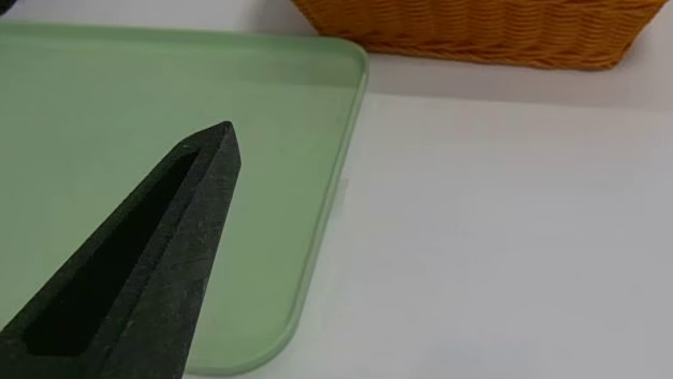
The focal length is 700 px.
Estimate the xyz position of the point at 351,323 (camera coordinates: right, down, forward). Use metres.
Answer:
(0.009, 0.068, 0.359)

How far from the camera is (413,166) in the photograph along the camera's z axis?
0.433 metres

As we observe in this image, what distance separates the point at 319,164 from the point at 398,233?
75 millimetres

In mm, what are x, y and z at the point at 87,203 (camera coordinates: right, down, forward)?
(-144, 8, 438)

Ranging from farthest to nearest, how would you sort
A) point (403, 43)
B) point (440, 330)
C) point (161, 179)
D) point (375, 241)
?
point (403, 43) > point (375, 241) > point (440, 330) > point (161, 179)

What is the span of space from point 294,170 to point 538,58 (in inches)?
7.46

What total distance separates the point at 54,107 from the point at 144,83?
0.198ft

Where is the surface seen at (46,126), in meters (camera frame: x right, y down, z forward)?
(-0.188, -0.042, 0.493)

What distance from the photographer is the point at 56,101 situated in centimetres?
51.1

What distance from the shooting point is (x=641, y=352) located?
324 mm

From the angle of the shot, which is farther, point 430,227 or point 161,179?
point 430,227

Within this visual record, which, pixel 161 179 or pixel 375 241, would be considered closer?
pixel 161 179

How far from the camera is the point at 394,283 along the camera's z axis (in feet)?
1.222

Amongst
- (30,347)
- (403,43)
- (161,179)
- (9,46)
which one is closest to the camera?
(30,347)

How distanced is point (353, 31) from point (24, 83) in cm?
23.6

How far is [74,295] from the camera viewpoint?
9.3 centimetres

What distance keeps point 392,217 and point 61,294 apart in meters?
0.320

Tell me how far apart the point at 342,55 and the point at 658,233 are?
0.252m

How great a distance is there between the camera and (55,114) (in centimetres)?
50.1

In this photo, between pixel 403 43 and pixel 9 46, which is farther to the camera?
pixel 9 46

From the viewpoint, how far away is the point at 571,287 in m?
0.356

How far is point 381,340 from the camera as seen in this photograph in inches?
13.75

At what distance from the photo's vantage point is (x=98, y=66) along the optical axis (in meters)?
0.534
